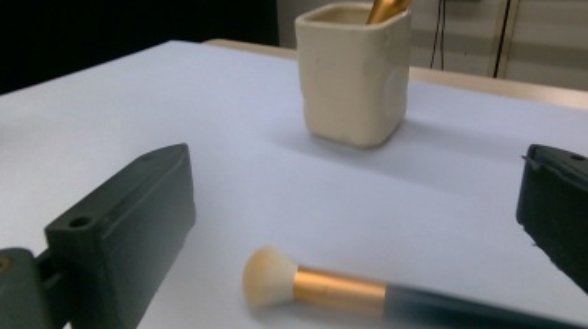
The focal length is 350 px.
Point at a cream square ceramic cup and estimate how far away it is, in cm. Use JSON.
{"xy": [351, 52], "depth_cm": 26.6}
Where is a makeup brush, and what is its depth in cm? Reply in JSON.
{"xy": [280, 282], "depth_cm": 17.9}
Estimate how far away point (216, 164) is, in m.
0.307
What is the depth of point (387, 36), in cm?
26.6
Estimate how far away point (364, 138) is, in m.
0.301
